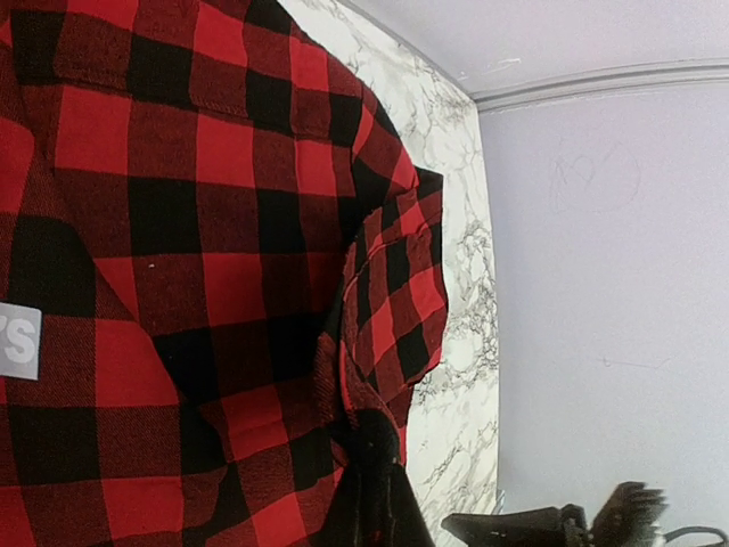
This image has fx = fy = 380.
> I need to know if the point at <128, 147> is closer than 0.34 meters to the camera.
Yes.
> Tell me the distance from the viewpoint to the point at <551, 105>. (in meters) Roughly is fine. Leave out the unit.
0.55
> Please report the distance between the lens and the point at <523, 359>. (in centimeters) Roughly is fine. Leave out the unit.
61
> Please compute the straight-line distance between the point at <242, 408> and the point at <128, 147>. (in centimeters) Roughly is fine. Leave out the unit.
15
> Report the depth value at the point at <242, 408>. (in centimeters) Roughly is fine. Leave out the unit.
21
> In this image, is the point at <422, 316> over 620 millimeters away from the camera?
No.
